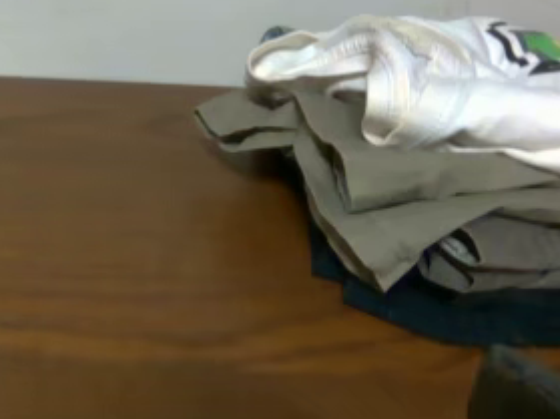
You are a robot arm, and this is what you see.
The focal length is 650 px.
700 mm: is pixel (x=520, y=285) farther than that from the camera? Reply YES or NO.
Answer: NO.
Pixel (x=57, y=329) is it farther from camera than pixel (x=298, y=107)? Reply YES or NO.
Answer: NO.
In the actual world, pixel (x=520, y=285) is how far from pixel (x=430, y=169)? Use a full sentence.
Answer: Taking depth into account, pixel (x=520, y=285) and pixel (x=430, y=169) are 73 mm apart.
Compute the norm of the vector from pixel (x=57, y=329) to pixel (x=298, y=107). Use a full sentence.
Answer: As the crow flies, pixel (x=57, y=329) to pixel (x=298, y=107) is 200 mm.
